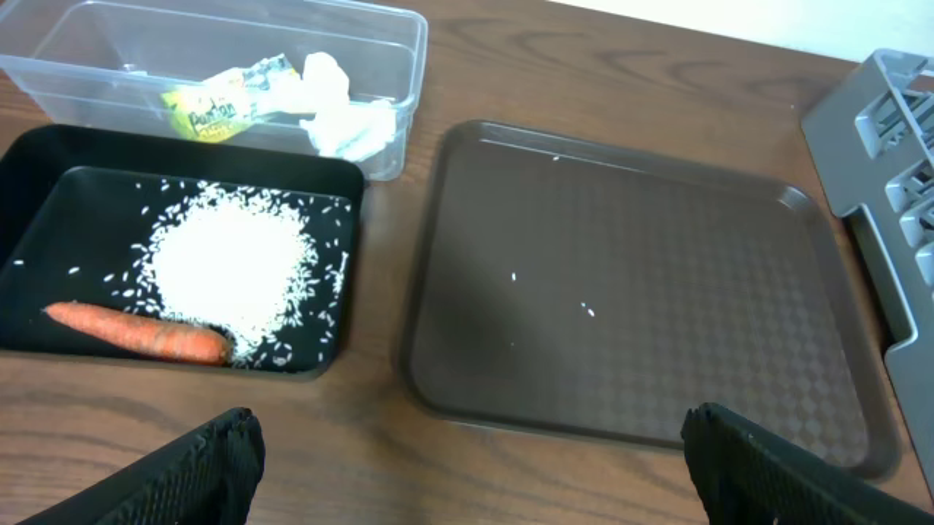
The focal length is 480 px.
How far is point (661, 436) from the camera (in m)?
0.361
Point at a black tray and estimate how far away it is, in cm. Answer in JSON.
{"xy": [73, 168], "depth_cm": 41.0}
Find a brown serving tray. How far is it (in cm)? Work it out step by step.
Position in the image: (634, 293)
Opposite edges: (418, 260), (870, 346)
Span in pixels = √((870 − 418)² + (346 − 260)²) = 460 px
Actual span ≈ 41.4 cm
Depth = focal length × actual span / span in pixels = 480 × 41.4 / 460 = 43.2 cm
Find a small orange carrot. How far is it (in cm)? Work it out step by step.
Position in the image: (164, 340)
Opposite edges: (50, 315), (227, 352)
Span in pixels = √((227 − 50)² + (352 − 315)²) = 181 px
Actual span ≈ 13.4 cm
Depth = focal length × actual span / span in pixels = 480 × 13.4 / 181 = 35.5 cm
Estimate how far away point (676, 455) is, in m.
0.356
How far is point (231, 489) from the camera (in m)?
0.084
